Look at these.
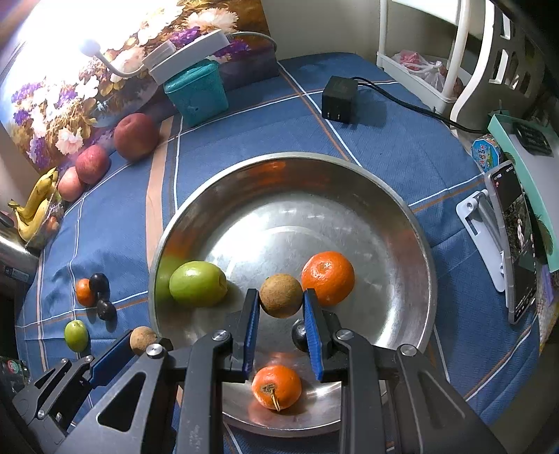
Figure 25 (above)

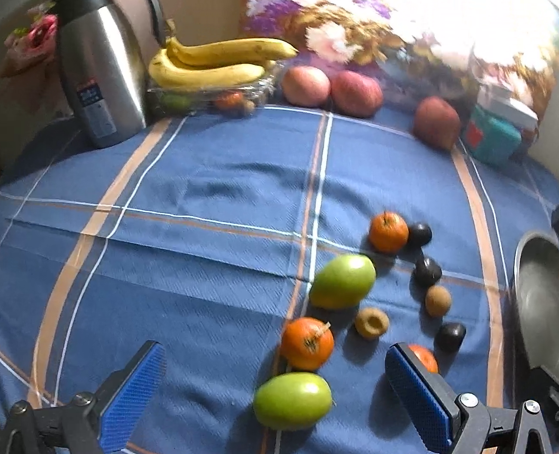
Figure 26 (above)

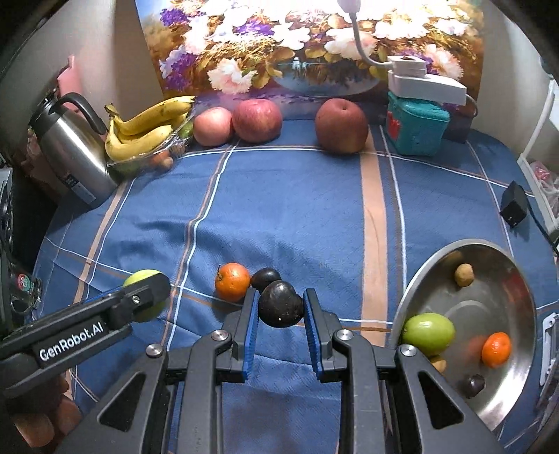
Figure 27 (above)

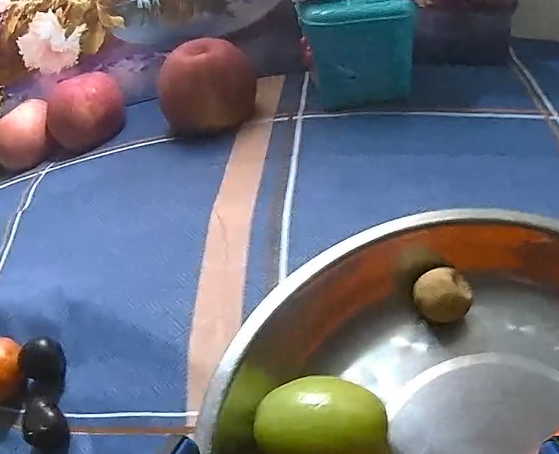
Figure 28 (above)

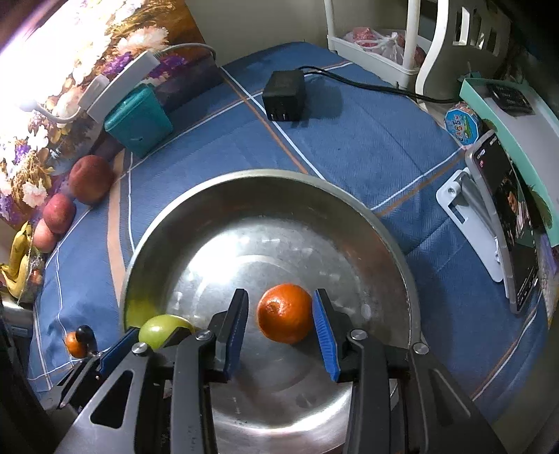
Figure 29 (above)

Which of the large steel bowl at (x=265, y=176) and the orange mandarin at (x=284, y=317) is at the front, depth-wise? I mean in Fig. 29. orange mandarin
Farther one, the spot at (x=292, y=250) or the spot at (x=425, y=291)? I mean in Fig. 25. spot at (x=292, y=250)
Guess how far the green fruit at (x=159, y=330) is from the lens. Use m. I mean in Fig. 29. 0.134
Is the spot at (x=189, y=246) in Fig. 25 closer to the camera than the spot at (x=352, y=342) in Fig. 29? No
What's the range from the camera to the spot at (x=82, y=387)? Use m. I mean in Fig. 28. 0.209
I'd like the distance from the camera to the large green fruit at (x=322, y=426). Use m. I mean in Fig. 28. 0.140
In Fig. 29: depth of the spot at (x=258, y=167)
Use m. 0.204
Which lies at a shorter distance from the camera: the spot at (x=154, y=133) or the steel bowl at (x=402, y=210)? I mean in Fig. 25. steel bowl at (x=402, y=210)
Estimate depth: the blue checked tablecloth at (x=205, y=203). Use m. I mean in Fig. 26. 0.261
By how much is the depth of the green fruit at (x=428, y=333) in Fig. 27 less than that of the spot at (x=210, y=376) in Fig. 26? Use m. 0.031
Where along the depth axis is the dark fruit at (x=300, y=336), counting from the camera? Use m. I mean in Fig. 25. 0.144
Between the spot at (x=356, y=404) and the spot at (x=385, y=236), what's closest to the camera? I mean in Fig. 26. spot at (x=356, y=404)
